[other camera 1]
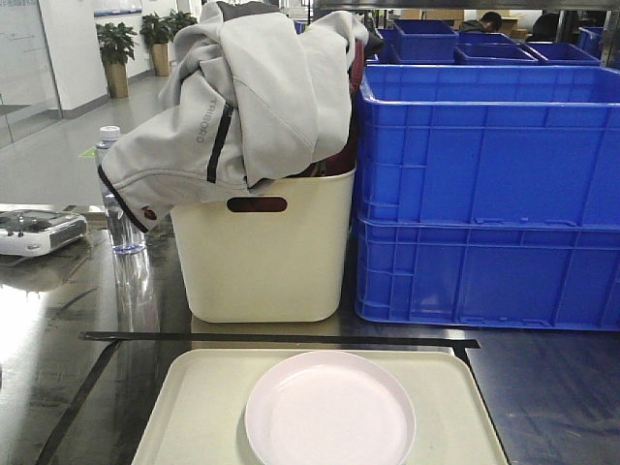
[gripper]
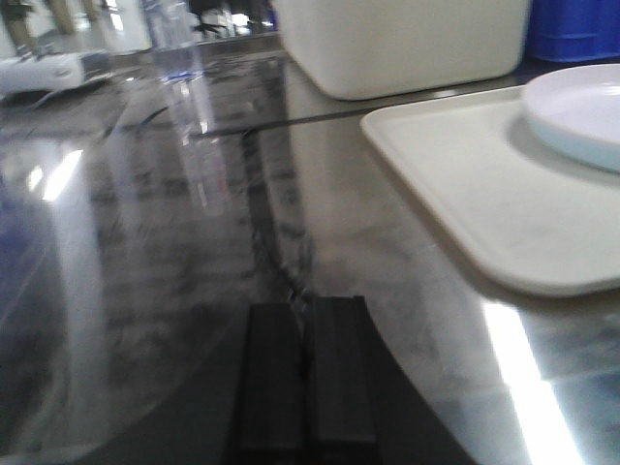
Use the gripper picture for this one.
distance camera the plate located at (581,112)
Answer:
Approx. 38.8 centimeters
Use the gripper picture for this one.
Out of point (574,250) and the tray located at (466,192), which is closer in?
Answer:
Point (574,250)
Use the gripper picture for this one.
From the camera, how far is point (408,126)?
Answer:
Approx. 41.8 centimeters
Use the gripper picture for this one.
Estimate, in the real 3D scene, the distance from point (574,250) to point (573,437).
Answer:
Approx. 11.6 centimeters
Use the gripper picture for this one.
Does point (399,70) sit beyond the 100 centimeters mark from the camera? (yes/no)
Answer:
No
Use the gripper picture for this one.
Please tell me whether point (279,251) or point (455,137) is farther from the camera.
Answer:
Point (455,137)
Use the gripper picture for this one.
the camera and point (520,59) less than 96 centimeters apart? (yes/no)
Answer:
Yes
